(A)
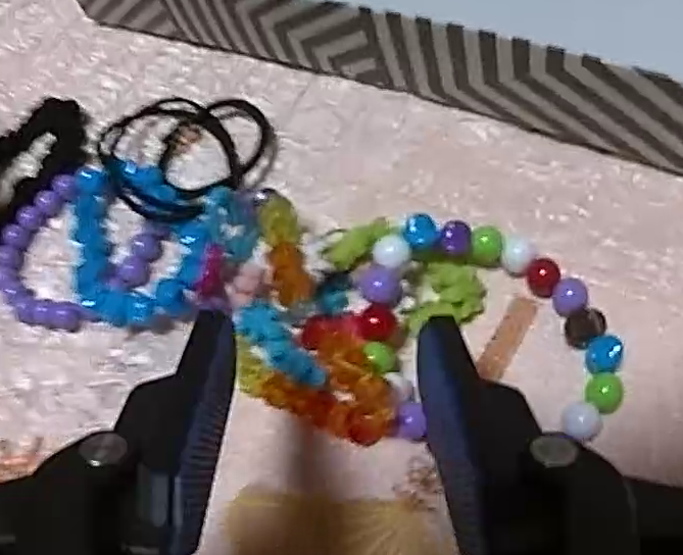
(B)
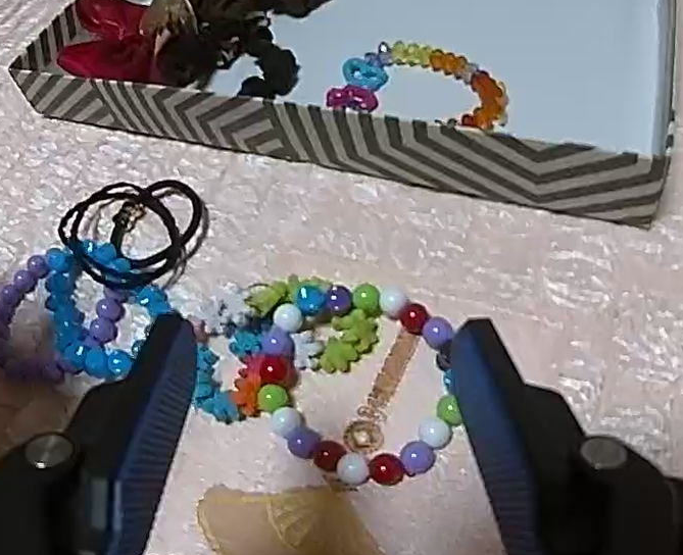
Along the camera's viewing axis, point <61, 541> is 69 mm out.
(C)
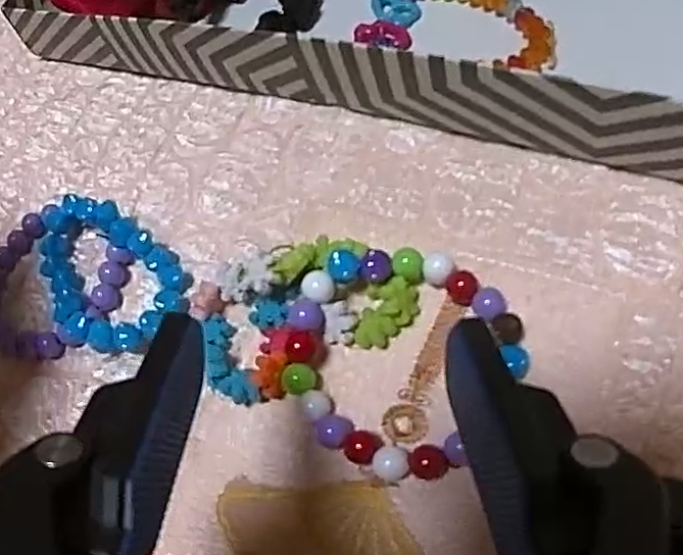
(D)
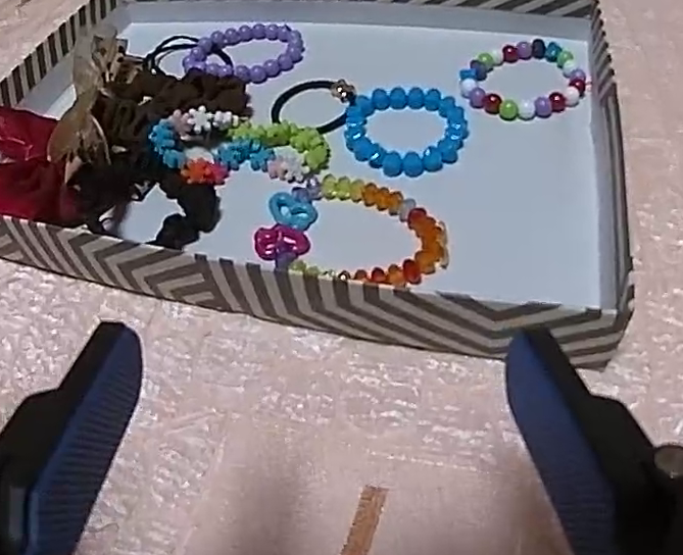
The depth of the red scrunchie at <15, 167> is 272 mm.
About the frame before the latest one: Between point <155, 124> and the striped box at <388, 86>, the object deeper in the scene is point <155, 124>.
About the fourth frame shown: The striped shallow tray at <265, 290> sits 220 mm from the camera.
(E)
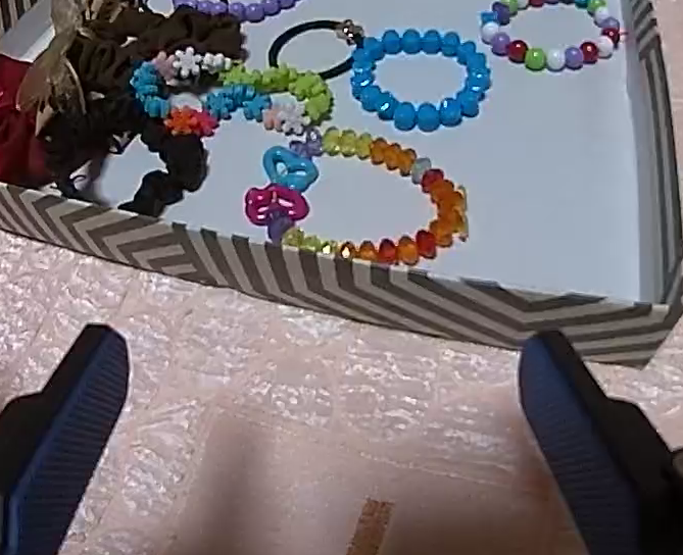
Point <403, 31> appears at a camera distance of 281 mm.
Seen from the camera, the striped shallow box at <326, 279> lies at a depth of 181 mm.
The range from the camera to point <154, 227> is 186 mm.
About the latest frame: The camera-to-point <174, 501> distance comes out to 173 mm.
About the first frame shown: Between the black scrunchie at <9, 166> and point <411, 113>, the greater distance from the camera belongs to the black scrunchie at <9, 166>.
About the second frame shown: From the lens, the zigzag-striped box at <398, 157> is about 227 mm away.
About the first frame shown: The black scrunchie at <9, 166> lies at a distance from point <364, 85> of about 156 mm.
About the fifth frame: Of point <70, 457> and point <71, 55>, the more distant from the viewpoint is point <71, 55>.
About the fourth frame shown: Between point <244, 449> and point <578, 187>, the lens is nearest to point <244, 449>.
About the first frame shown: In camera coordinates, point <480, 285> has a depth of 164 mm.
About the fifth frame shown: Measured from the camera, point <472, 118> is 245 mm away.
